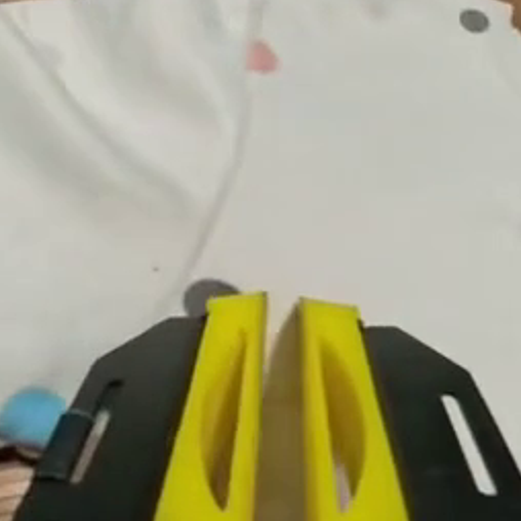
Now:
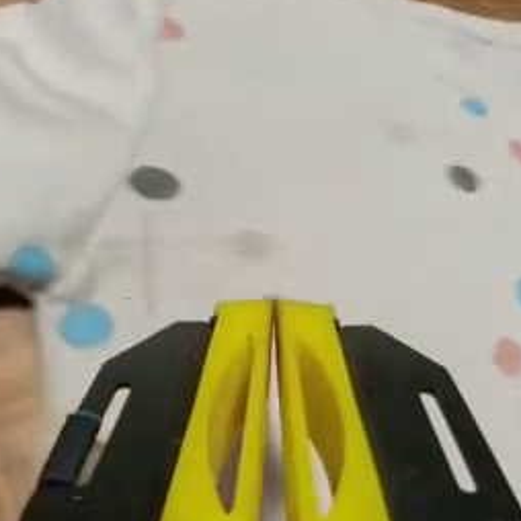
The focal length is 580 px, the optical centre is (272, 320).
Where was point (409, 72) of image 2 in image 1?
out of view
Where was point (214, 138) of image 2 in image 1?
[312, 222]
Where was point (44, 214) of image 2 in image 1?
[65, 343]
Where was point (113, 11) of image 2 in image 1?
[190, 21]
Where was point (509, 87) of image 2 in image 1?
out of view
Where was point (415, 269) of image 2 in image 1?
out of view
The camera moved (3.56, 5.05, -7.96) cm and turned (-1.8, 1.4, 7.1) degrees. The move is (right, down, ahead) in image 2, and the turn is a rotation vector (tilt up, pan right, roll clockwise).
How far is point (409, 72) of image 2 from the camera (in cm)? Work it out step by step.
Match in image 1: out of view, so can't triangulate
Estimated depth ≈ 38.2 cm
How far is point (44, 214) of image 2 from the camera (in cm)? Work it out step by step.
Match in image 1: (65, 343)
Lens distortion: too large to triangulate
Estimated depth ≈ 22.4 cm
